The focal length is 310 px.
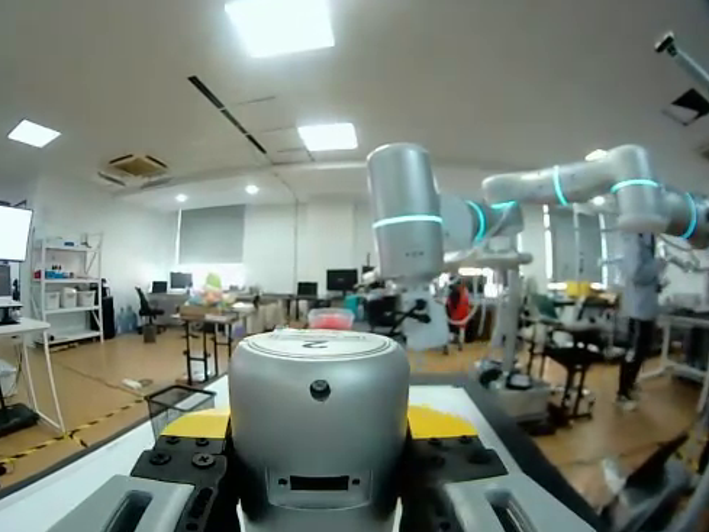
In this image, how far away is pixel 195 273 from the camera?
4998 mm

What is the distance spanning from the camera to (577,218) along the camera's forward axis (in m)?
3.83

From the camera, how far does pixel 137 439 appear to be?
0.33m

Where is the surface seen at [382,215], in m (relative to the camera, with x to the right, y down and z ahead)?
(0.038, -0.068, 0.411)

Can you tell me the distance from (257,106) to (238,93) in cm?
28.4

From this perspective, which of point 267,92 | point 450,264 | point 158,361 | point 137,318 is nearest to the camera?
point 450,264

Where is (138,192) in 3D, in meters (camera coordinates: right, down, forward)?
(-3.493, -1.264, 4.022)

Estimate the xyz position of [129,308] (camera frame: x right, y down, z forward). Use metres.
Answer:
(-3.907, 0.714, 4.294)

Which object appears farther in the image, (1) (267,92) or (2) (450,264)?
(1) (267,92)

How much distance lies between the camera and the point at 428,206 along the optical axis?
1.305ft

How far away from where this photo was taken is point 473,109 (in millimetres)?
2569

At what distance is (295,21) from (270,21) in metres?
0.15

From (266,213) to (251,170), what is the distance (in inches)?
44.54

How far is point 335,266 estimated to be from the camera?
16.006ft

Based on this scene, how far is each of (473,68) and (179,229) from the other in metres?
5.37

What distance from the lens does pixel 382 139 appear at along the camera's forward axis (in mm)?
3391

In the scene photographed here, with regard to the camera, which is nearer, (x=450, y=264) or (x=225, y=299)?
(x=450, y=264)

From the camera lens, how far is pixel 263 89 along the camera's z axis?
7.367 ft

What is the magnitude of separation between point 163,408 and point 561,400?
8.103 feet

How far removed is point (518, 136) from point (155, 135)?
407.4cm

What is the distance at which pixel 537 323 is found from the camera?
2.28 metres

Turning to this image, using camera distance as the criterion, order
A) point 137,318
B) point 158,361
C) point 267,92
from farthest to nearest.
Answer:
point 137,318
point 158,361
point 267,92
